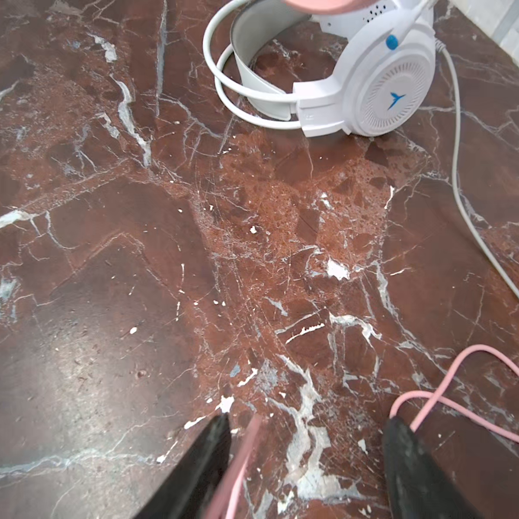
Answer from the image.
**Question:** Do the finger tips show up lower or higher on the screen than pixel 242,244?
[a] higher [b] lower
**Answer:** [b]

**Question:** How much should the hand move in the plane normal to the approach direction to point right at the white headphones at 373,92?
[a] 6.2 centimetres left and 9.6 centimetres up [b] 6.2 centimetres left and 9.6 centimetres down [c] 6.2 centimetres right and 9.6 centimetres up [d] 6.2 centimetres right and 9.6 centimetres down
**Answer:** [c]

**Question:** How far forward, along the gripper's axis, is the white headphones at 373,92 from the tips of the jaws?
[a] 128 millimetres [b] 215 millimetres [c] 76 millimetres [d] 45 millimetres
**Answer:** [b]

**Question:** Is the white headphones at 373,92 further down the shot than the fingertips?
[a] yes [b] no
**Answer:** [b]

